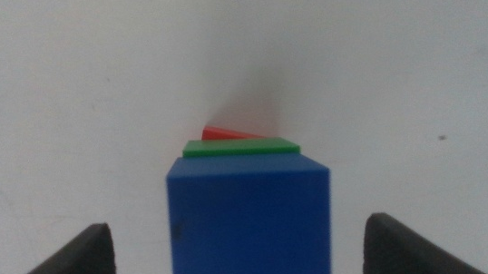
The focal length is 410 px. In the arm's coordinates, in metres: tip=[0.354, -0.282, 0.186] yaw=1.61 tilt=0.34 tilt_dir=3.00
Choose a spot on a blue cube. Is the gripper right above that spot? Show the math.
Blue cube: pixel (249, 200)
Spot straight below the gripper: (235, 210)
Offset right in the image ~ 0.006 m
Offset up in the image ~ 0.004 m
Image right, in the arm's axes = (cos(yaw), sin(yaw)) = (cos(1.61), sin(1.61)) = (-0.039, 0.999)
Image up, in the arm's axes = (-sin(yaw), cos(yaw)) = (-0.999, -0.039)
Move = offset right * image right + offset up * image up = 0.006 * (-0.039, 0.999) + 0.004 * (-0.999, -0.039) = (-0.004, 0.006) m
Goal = tip + move = (0.354, -0.282) + (-0.004, 0.006) = (0.350, -0.276) m
Distance to move = sqrt((-0.004)**2 + 0.006**2) = 0.007 m
Lined up (within 0.02 m)? 0.007 < 0.02, so yes
